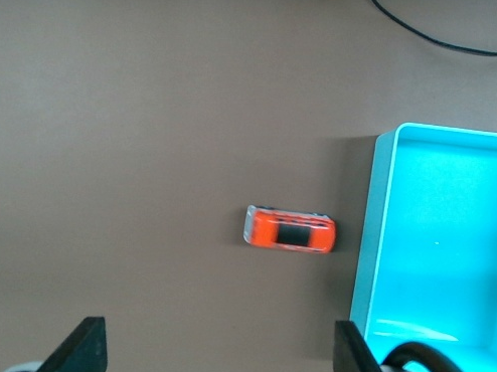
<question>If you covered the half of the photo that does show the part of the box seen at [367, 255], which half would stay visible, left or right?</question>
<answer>Left</answer>
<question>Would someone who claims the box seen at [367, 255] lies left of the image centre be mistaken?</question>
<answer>Yes</answer>
